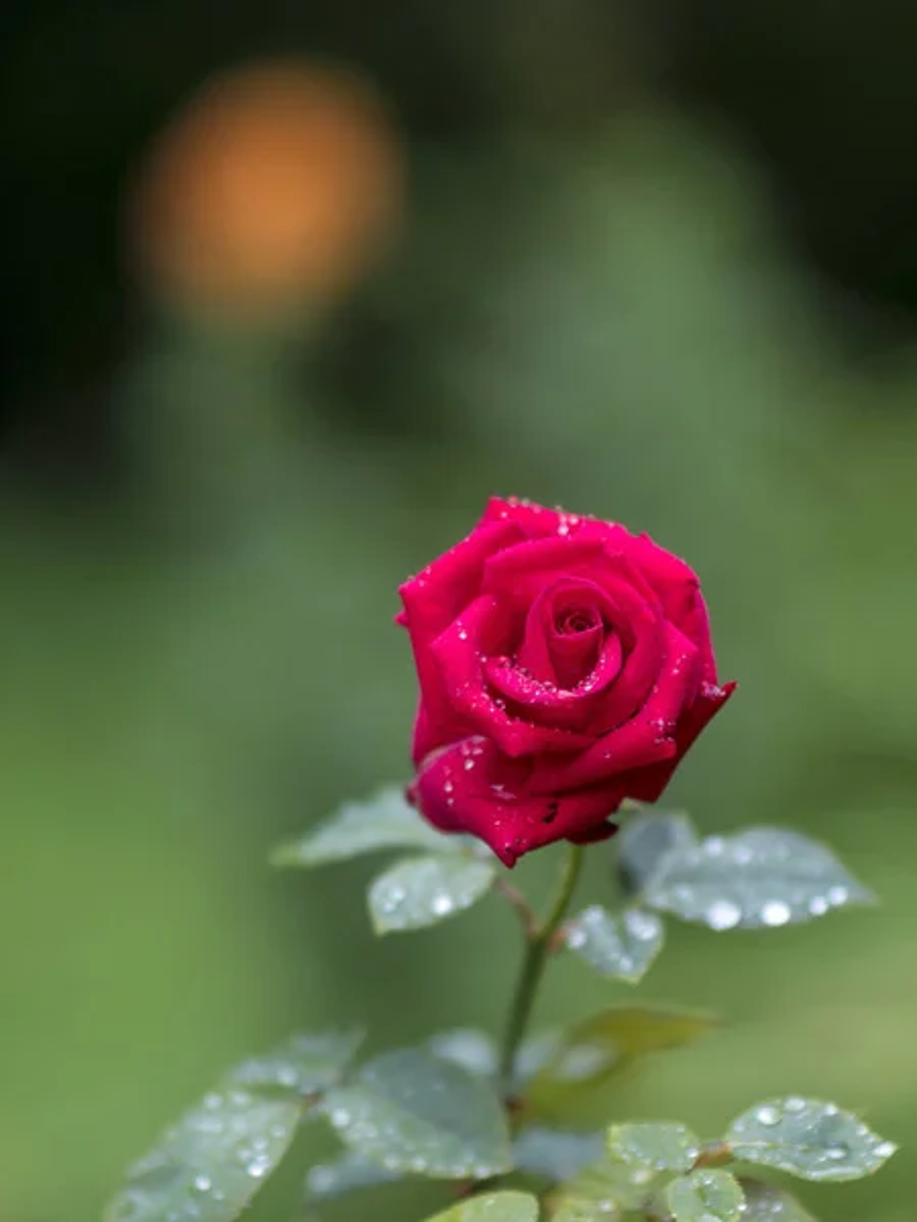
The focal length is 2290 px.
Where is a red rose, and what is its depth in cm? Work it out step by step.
Pixel: (555, 675)
Edge pixels: (498, 854), (604, 524)
Apparent size = sqrt((604 - 498)**2 + (854 - 524)**2) = 347 px
Real size ~ 7.0 cm
Distance from the camera = focal length * real size / apparent size = 2290 * 7.0 / 347 = 46.2 cm
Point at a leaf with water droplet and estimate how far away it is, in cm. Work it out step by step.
Pixel: (754, 880)
Edge pixels: (646, 886), (869, 891)
Apparent size = sqrt((869 - 646)**2 + (891 - 886)**2) = 223 px
Real size ~ 5.0 cm
Distance from the camera = focal length * real size / apparent size = 2290 * 5.0 / 223 = 51.3 cm
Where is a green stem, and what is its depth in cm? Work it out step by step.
Pixel: (536, 964)
Edge pixels: (504, 1090), (577, 846)
Apparent size = sqrt((577 - 504)**2 + (1090 - 846)**2) = 255 px
Real size ~ 5.8 cm
Distance from the camera = focal length * real size / apparent size = 2290 * 5.8 / 255 = 52.1 cm
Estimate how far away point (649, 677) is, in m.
0.450
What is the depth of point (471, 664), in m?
0.456
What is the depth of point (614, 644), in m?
0.454
